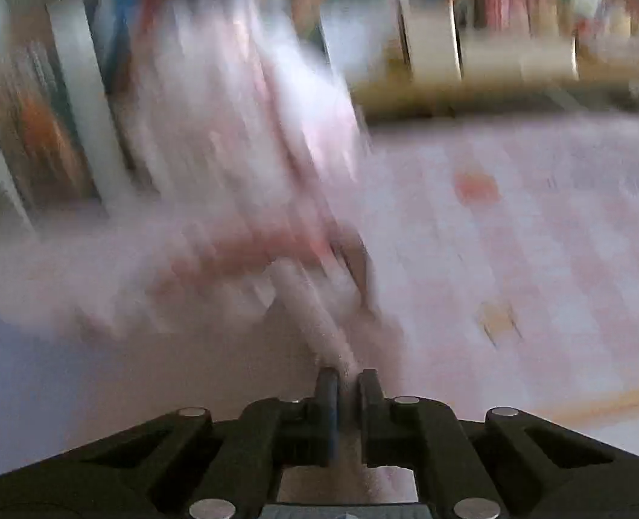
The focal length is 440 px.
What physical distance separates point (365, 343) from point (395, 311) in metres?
0.03

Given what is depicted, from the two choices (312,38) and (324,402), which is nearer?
(324,402)

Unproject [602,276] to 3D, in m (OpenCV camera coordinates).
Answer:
(0.177, 0.009, 0.243)

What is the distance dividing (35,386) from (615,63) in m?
0.63

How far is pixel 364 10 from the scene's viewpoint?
0.41m

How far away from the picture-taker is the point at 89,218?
0.46 meters

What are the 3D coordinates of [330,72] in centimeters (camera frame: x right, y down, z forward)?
(1.0, -20.1, 45.5)

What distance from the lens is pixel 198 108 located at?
0.35 metres

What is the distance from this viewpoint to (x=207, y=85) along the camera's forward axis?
13.38 inches

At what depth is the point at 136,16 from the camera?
44.0cm

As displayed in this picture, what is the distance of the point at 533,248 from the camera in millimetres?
276

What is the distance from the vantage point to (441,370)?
0.750ft

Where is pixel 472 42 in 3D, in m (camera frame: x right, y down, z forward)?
(0.152, -0.222, 0.403)

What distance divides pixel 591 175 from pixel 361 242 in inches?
7.86

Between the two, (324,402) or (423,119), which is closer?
(324,402)

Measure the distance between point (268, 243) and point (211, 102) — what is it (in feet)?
0.41

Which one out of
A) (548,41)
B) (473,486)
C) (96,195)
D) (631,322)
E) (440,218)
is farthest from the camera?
(96,195)

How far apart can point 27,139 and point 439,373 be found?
490mm

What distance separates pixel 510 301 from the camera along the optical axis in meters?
0.25

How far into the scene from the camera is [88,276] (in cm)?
38.2

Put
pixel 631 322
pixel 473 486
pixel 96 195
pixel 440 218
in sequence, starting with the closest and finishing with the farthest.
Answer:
pixel 473 486 < pixel 631 322 < pixel 440 218 < pixel 96 195

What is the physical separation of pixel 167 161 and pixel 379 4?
0.27 m

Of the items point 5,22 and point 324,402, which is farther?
point 5,22
